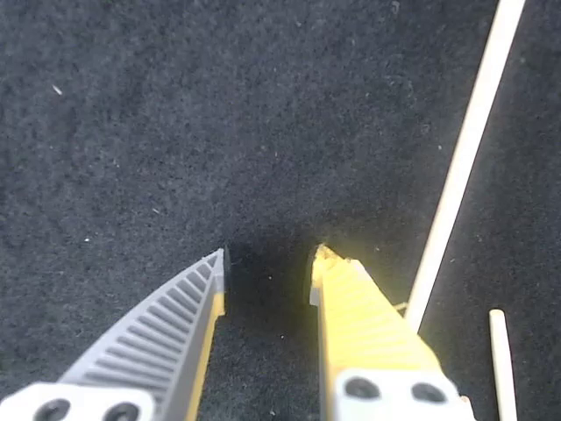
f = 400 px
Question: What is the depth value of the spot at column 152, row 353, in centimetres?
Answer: About 8.2 cm.

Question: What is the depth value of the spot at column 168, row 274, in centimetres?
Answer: About 12.8 cm.

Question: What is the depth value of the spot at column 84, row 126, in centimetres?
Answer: About 11.4 cm.

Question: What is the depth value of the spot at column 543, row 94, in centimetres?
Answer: About 11.7 cm.

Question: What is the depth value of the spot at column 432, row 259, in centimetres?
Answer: About 12.7 cm.

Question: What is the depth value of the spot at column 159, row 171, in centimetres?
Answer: About 11.9 cm.

